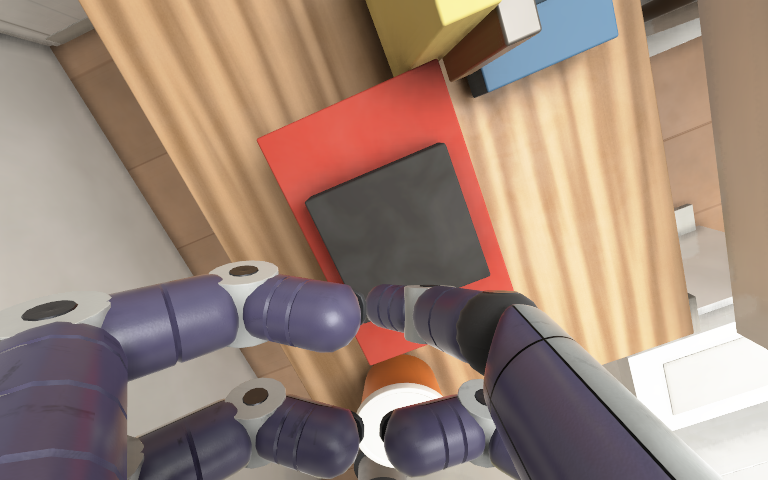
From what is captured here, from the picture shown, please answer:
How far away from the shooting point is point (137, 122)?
1100mm

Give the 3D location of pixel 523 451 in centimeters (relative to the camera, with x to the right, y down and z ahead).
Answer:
(2.9, 4.4, 7.1)

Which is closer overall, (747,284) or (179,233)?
(747,284)

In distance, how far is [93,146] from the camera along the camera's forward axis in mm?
1045

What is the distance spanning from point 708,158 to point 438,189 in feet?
4.666

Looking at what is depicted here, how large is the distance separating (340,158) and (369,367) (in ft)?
0.937

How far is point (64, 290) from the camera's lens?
2.633 ft

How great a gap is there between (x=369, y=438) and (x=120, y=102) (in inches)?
49.65

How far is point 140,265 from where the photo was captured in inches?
41.04

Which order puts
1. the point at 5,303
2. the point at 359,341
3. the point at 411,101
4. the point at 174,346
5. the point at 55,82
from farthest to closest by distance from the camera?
the point at 55,82 > the point at 5,303 > the point at 359,341 > the point at 411,101 > the point at 174,346

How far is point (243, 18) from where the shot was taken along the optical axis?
328mm

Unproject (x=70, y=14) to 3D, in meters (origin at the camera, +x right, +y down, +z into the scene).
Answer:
(-0.851, -0.612, 0.925)

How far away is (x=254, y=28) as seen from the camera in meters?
0.331

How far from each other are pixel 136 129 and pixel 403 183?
121.2cm

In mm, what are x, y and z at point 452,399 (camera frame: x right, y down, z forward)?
(31, 72, 153)

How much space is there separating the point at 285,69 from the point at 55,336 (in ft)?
1.062

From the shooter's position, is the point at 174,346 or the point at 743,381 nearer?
the point at 174,346

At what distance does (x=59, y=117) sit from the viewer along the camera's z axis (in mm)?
970

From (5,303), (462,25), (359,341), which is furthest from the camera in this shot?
(5,303)

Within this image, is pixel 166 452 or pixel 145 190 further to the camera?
pixel 145 190

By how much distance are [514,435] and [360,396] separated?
0.424 m

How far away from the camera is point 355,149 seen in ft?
0.932

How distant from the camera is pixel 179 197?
3.847ft
